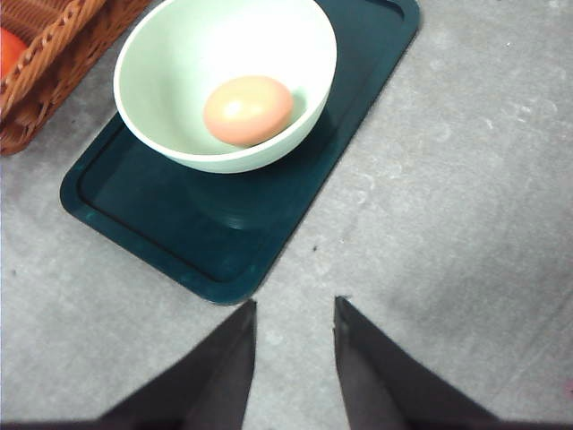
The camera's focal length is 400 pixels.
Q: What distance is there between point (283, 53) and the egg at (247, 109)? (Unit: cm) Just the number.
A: 6.8
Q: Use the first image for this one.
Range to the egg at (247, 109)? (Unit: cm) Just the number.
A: 24.1
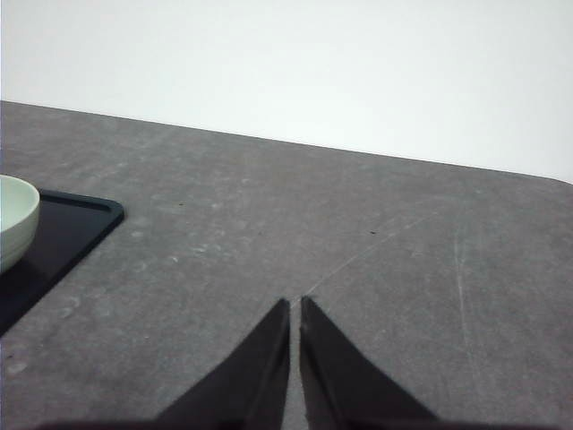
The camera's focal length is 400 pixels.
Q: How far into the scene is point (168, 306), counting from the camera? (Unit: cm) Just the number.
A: 32.2
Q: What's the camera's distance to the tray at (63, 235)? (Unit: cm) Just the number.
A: 38.6
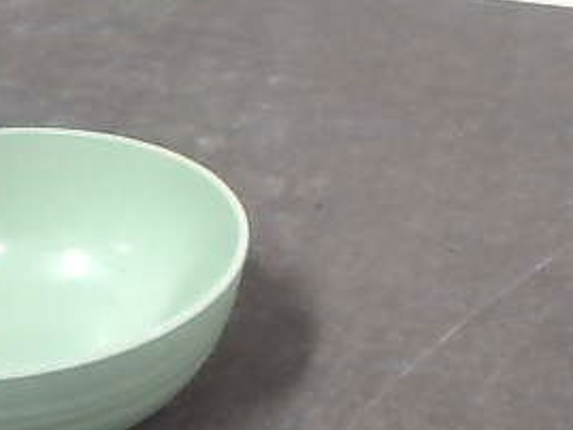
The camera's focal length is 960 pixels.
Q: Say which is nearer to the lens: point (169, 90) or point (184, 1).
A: point (169, 90)
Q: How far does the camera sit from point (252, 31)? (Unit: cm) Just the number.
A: 61.1
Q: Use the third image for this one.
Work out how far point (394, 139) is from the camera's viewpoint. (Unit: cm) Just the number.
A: 49.0
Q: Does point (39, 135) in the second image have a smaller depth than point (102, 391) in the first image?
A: no
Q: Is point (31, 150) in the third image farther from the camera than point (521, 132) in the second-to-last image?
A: no
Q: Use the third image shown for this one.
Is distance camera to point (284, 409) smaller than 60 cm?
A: yes
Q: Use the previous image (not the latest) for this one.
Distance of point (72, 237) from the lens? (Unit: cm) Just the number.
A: 38.4
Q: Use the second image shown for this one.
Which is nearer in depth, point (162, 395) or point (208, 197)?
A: point (162, 395)
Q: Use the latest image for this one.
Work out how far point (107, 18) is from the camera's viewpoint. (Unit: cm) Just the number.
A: 61.5
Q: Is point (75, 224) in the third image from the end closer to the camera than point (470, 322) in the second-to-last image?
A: yes
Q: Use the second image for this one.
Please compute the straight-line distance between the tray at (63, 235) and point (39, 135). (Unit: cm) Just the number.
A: 31.9
